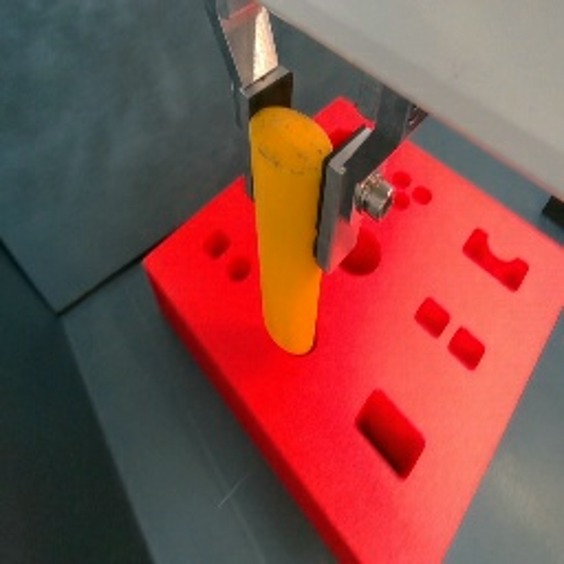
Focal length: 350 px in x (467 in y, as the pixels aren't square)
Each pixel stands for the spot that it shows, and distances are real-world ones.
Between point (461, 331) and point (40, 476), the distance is 10.0 inches.
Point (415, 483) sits 7.2 inches from the camera.
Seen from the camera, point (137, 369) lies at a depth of 10.6 inches.
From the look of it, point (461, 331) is 9.0 inches from the camera.
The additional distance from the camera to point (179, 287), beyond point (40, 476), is 2.8 inches.
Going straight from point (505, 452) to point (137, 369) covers 10.8 inches.
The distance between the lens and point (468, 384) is 8.2 inches.
